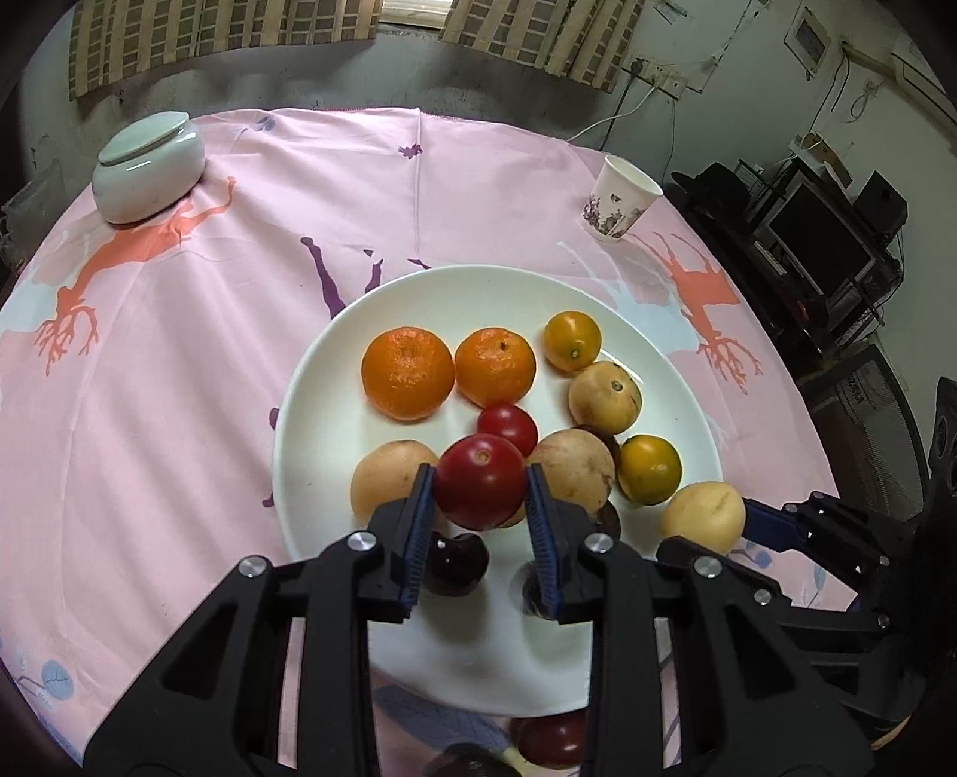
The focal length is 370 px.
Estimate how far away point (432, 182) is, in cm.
34.2
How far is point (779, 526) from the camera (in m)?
0.113
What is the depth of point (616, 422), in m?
0.199
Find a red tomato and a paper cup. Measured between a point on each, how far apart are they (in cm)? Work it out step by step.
Red tomato: at (479, 476), depth ≈ 11.2 cm
Paper cup: at (622, 192), depth ≈ 31.8 cm
Gap across the image ≈ 26.3 cm
Depth gap = 31.8 − 11.2 = 20.6 cm
Distance = √(gap across the image² + depth gap²) = √(26.3² + 20.6²) = 33.4 cm
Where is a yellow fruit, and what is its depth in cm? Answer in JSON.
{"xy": [649, 470], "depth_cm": 18.2}
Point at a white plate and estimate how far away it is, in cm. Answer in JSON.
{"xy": [473, 651], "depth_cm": 13.4}
